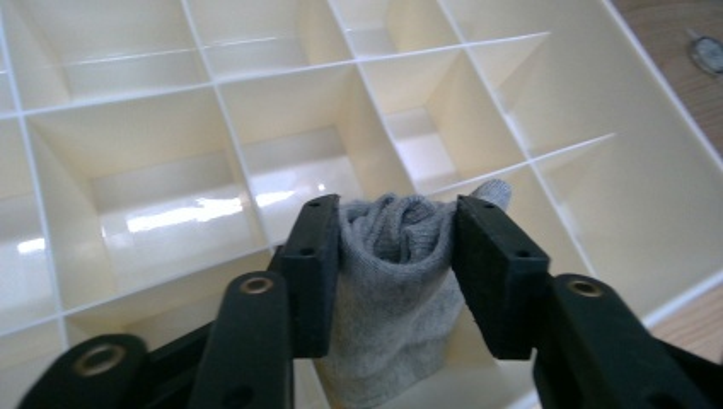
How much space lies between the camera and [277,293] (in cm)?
6.6

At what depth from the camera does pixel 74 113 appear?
11.7cm

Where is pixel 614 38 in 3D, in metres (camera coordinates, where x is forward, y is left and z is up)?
(0.165, -0.114, 0.075)

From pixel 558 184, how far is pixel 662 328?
10.0cm

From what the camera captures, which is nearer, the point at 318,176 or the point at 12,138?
the point at 12,138

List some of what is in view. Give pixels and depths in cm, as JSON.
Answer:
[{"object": "grey knitted sock", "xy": [393, 282], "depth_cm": 9.1}]

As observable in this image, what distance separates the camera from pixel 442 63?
17.6 centimetres

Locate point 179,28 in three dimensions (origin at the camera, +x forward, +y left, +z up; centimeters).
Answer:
(17.3, 8.6, 8.3)

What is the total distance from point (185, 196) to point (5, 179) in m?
0.059

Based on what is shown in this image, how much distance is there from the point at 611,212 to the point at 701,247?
4.1cm

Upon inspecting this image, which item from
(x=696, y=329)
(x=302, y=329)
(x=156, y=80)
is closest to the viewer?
(x=302, y=329)

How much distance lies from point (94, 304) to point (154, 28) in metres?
0.131

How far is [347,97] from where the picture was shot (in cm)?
16.8

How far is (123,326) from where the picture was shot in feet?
0.445

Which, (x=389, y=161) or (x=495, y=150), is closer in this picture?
(x=389, y=161)

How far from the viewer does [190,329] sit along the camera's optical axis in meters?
0.142

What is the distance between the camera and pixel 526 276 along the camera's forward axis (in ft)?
0.228

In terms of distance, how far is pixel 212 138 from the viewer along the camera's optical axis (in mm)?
158
